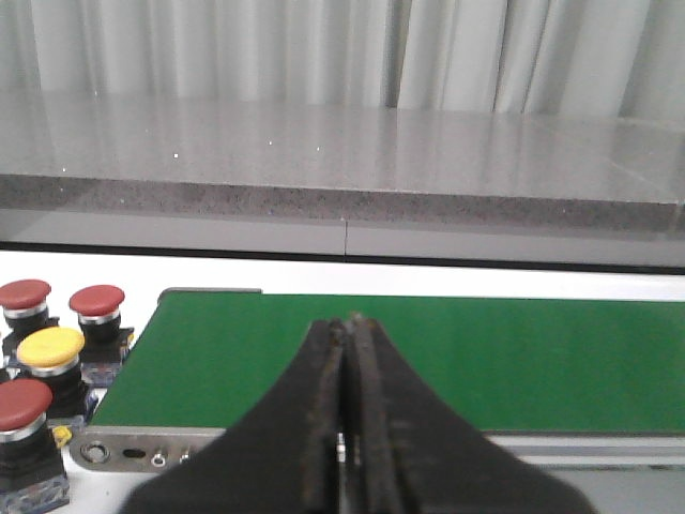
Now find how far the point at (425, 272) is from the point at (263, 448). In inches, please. It's about 22.0in.
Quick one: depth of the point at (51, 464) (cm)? The depth is 29.6cm.
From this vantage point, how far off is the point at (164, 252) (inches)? Roughly 24.8in.
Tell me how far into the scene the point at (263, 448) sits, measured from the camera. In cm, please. Somewhere near 6.7cm.
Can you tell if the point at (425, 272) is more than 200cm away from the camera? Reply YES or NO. NO.
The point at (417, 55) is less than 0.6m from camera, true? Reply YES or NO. NO.
